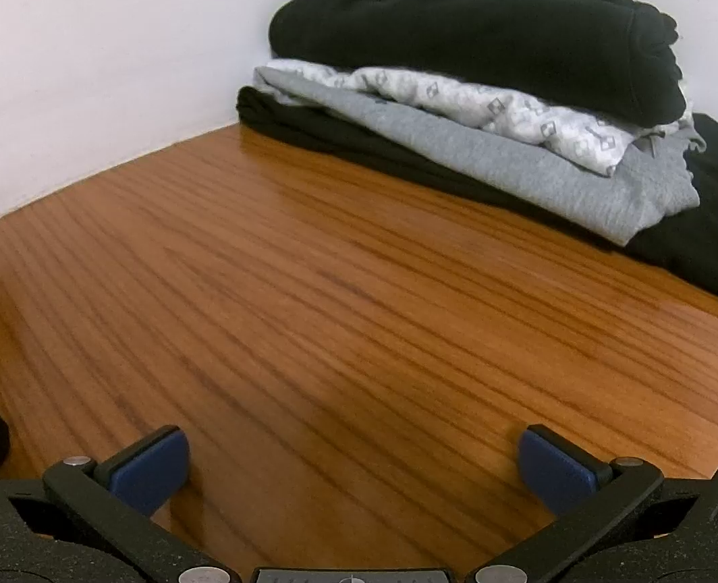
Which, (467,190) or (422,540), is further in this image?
(467,190)

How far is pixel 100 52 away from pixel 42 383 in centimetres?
24.9

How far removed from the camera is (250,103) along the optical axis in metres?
0.391

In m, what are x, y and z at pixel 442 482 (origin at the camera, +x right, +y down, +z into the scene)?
(0.026, 0.059, 0.147)

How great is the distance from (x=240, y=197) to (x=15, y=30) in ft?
0.679

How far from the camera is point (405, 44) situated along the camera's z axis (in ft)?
1.004

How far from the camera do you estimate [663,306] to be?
8.12 inches

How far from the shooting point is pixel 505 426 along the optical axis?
0.531ft

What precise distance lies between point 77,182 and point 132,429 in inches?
9.45

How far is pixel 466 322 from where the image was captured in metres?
0.203

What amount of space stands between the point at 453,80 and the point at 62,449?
285mm

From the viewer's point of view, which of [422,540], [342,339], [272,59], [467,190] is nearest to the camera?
[422,540]

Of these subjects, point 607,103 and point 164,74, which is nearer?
point 607,103

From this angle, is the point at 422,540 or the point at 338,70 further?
the point at 338,70

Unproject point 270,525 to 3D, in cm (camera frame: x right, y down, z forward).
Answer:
(-2.6, 6.9, 13.6)

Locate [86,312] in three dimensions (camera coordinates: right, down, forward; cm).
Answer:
(-13.0, 0.8, 21.6)

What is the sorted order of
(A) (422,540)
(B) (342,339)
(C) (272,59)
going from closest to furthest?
(A) (422,540) < (B) (342,339) < (C) (272,59)

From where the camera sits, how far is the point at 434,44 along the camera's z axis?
0.292 metres

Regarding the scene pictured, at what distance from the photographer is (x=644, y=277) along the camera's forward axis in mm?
223

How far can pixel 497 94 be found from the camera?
26.7 centimetres

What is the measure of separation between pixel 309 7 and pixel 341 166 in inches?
6.04

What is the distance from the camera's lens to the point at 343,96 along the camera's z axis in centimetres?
33.0

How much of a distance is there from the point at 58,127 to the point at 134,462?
29.9 cm
